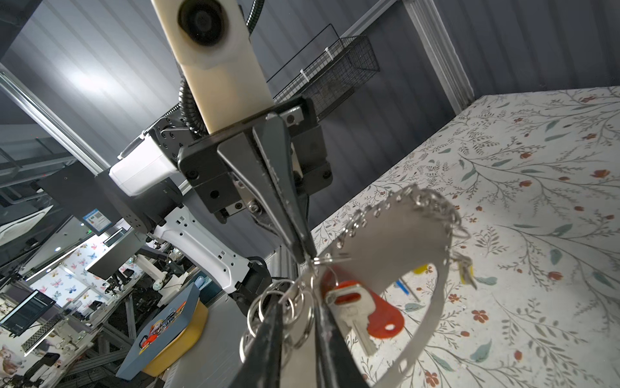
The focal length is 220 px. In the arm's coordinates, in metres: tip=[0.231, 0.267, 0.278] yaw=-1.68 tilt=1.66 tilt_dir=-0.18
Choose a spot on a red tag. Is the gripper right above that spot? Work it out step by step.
Red tag: at (382, 319)
Going straight down, the gripper lands at: (299, 316)
Error right in the image ≈ 0.024 m
Error up in the image ≈ 0.014 m
Image right, in the arm's axes = (cos(yaw), sin(yaw)) = (cos(-1.68), sin(-1.68)) = (-0.109, -0.994)
Image up, in the arm's axes = (-sin(yaw), cos(yaw)) = (0.994, -0.109)
Move = error right × image right + error up × image up = 0.024 × (-0.109, -0.994) + 0.014 × (0.994, -0.109) = (0.011, -0.025) m
Goal = tip + move = (0.231, 0.267) + (0.011, -0.025) = (0.242, 0.242) m
Distance to move = √(0.011² + (-0.025)²) = 0.027 m
Lined up (within 0.02 m)? 0.027 ≥ 0.02, so no
